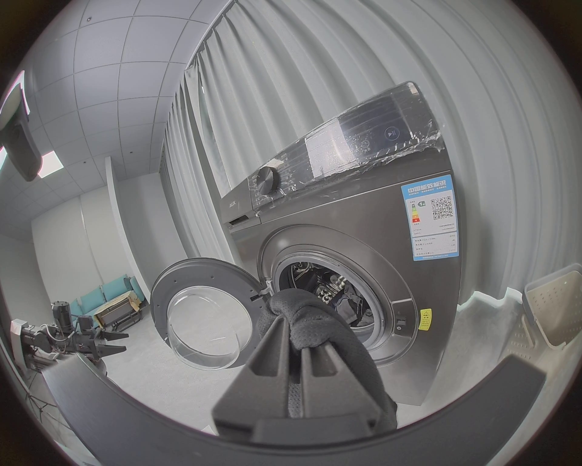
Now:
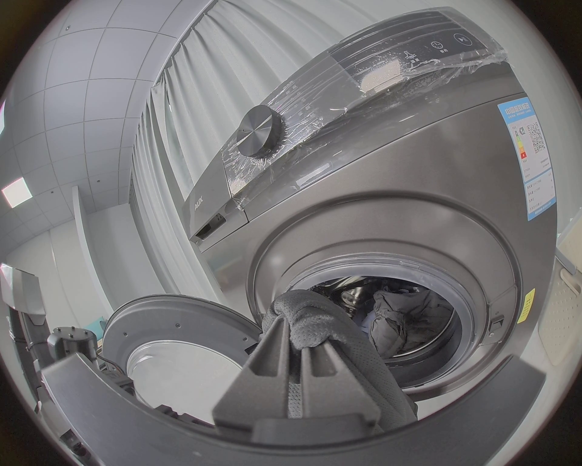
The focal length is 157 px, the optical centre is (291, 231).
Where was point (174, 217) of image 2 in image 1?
[205, 193]
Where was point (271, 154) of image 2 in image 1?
[273, 194]
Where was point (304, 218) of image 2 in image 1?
[288, 228]
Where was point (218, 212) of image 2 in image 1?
[245, 214]
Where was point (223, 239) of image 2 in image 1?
[246, 229]
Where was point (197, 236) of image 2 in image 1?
[230, 223]
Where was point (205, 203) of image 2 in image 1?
[236, 205]
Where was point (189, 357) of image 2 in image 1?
[215, 298]
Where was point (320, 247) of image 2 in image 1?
[295, 244]
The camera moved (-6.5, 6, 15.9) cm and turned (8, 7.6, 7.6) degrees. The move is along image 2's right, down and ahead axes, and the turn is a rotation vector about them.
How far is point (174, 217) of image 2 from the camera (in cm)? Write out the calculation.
In image 1: (205, 193)
Lens distortion: too large to triangulate
Estimated depth ≈ 112.3 cm
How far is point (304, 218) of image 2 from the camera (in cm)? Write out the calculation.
In image 1: (288, 228)
Lens distortion: small
Without the rotation = (288, 228) rotated by (-8, -7.6, -7.6) degrees = (268, 252)
Parallax in x = 268 - 304 = -36 px
Pixels from centre = 268 - 291 = -23 px
Depth = (focal length * move right - pixels from centre * move ahead) / parallax = (157 * (-6.5) - (-23) * 15.9) / (-36) = (-1020.5 - (-365.7)) / (-36) = -654.8 / (-36) = 18.2 cm
